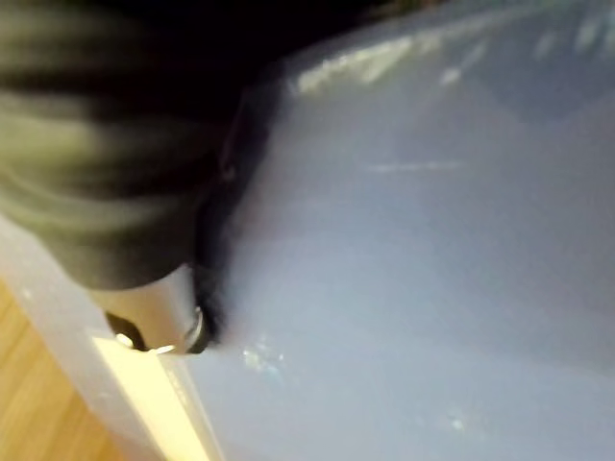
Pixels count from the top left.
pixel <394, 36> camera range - 2.5 in.
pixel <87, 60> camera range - 2.8 in.
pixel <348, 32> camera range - 2.5 in.
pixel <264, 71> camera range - 3.0 in.
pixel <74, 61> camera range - 2.8 in.
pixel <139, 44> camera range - 2.7 in.
